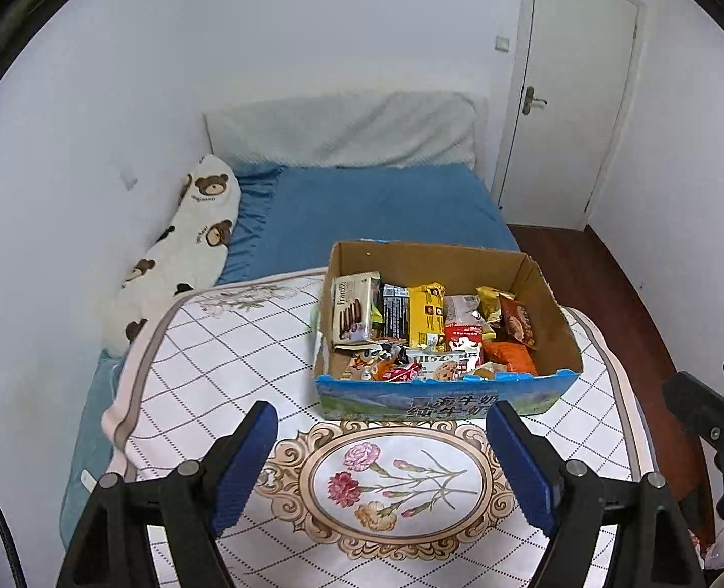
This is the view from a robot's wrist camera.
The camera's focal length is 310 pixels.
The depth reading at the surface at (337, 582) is 25.4 centimetres.
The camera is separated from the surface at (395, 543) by 28.9 centimetres.
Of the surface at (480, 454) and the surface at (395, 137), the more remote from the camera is the surface at (395, 137).
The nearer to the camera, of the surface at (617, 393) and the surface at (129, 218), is the surface at (617, 393).
